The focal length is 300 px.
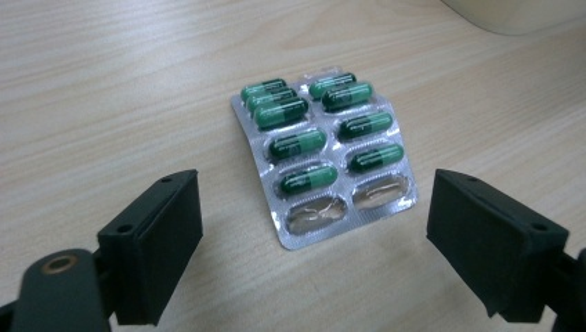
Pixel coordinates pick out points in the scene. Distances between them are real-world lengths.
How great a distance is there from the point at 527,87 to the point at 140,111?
0.198 metres

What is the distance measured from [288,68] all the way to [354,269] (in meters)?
0.104

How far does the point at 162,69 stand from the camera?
15.1cm

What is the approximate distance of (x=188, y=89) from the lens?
14.5 cm

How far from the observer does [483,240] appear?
0.238 ft

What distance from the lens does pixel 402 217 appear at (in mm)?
117

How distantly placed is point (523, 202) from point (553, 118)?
0.193 feet

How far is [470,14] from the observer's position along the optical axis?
0.184 m

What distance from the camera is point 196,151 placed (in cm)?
12.7

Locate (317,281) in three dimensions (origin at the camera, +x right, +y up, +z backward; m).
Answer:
(0.008, -0.040, -0.103)

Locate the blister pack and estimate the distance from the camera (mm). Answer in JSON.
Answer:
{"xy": [325, 151], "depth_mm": 111}

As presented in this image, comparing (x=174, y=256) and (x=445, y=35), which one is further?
(x=445, y=35)

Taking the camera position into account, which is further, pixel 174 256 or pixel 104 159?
pixel 104 159

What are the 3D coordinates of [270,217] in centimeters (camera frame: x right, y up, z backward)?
(-0.9, -2.0, -11.4)

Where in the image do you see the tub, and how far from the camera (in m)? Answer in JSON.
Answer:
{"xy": [510, 14], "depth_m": 0.172}

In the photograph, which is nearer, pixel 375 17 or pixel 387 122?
pixel 387 122

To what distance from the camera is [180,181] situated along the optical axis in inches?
3.24

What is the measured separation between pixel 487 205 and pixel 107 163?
13.3 centimetres

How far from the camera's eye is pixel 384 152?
0.112m
